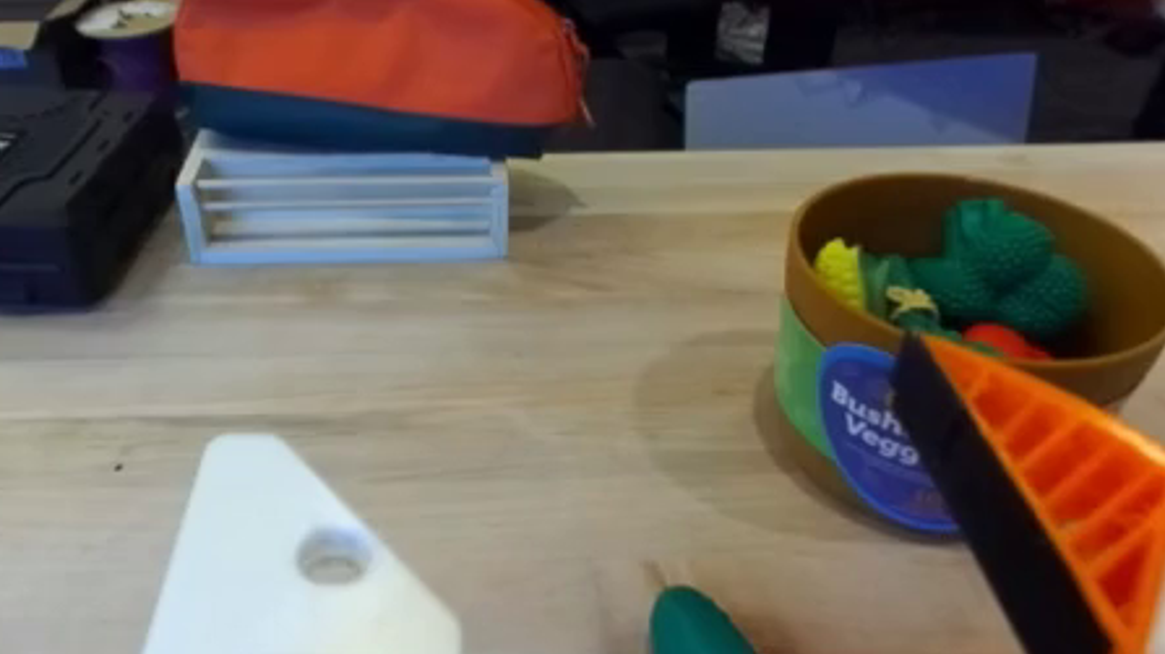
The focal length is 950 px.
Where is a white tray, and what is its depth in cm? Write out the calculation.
Location: (345, 196)
Endpoints: (177, 194), (507, 222)
Apparent size = sqrt((507 - 177)^2 + (222 - 194)^2) = 331 px
Physical size ≈ 18.2 cm
Depth = focal length * physical size / apparent size = 950 * 18.2 / 331 = 52.2 cm
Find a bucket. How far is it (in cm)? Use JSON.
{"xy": [853, 410], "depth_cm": 35.6}
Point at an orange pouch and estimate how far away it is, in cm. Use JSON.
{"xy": [371, 40], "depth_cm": 51.5}
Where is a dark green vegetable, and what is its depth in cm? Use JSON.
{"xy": [702, 624], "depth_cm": 31.5}
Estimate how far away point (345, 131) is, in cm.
52.6
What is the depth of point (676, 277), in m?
0.533
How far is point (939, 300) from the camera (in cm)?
39.0
